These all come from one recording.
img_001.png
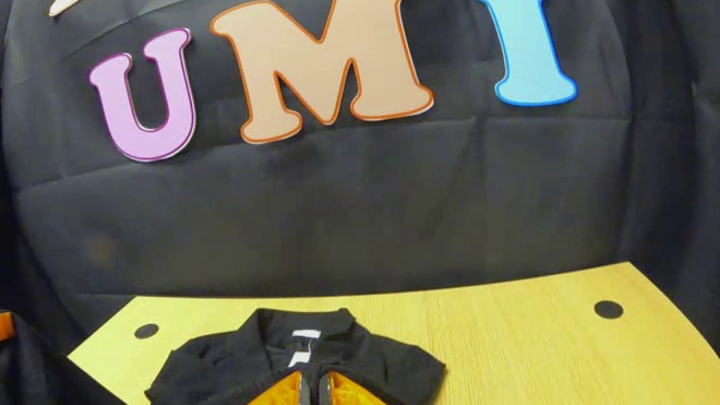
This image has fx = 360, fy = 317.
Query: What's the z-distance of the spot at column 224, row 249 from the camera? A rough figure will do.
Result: About 74 centimeters
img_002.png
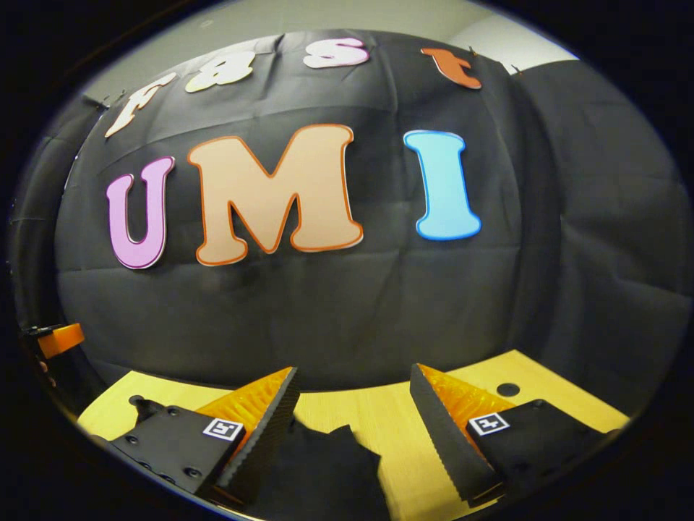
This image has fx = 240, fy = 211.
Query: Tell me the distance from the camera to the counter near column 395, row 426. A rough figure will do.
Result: About 31 centimeters
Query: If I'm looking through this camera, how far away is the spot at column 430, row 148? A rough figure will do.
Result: About 48 centimeters
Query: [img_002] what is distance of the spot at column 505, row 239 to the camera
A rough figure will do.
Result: About 51 centimeters
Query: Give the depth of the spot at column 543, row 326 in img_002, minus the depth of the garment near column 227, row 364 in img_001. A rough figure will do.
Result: 14 centimeters
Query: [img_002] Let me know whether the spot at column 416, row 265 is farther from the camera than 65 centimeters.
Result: No
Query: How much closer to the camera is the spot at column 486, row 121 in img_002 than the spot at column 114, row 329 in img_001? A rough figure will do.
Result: 10 centimeters
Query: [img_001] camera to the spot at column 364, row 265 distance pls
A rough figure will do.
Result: About 73 centimeters
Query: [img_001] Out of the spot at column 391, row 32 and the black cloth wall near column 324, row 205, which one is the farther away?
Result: The black cloth wall near column 324, row 205
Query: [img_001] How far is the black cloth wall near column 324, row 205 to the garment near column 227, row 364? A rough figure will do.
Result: About 38 centimeters
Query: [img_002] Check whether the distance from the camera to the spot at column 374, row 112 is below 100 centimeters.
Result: Yes
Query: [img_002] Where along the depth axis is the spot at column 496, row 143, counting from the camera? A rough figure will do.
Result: About 48 centimeters
